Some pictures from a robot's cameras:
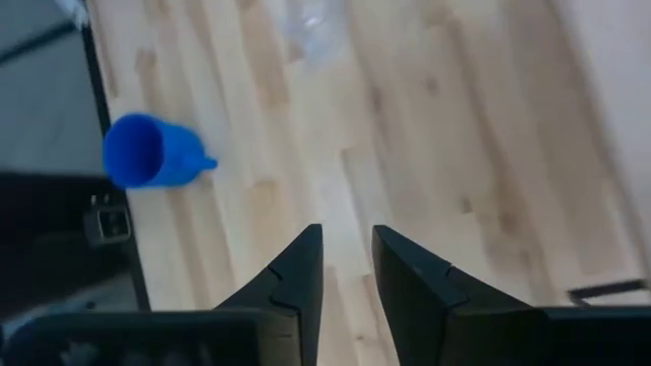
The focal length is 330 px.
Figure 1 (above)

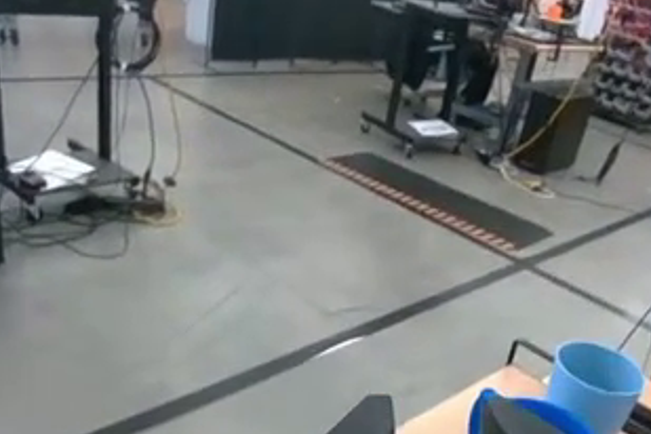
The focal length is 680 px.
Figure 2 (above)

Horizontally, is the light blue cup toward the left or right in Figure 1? left
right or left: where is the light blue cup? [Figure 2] right
